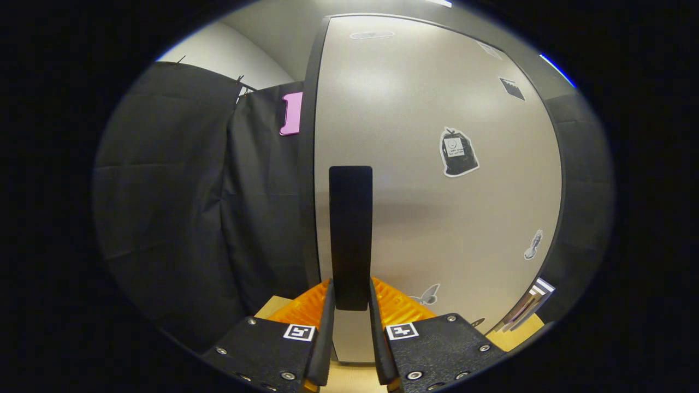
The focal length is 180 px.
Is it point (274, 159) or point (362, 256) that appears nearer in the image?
point (362, 256)

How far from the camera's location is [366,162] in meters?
0.147

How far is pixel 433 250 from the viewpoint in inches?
6.07

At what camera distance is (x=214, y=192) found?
0.696 meters

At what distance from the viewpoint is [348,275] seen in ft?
0.410

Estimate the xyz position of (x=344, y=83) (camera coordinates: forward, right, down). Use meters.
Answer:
(0.139, -0.009, -0.137)

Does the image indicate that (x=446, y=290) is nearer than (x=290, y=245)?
Yes

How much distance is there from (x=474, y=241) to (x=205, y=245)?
966 mm

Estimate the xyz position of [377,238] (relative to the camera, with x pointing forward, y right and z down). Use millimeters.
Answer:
(155, 21, 35)

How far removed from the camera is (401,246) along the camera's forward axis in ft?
0.510

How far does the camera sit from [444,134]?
0.140 meters

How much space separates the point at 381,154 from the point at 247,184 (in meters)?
0.833

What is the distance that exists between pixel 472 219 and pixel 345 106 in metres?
0.172

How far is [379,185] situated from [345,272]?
8.4 cm

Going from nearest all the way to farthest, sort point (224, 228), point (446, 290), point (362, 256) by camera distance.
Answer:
point (362, 256) < point (446, 290) < point (224, 228)

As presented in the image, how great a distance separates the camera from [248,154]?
78.3cm

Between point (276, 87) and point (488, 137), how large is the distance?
1.222 metres

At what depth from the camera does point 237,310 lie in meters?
0.665

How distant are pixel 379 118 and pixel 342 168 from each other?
0.073 meters

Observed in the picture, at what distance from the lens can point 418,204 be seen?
14.9 centimetres

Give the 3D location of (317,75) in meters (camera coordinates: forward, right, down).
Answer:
(0.140, -0.040, -0.157)

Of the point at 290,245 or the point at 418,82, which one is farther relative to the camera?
the point at 290,245

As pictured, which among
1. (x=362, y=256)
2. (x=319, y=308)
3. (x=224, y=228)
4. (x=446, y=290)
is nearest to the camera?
(x=319, y=308)
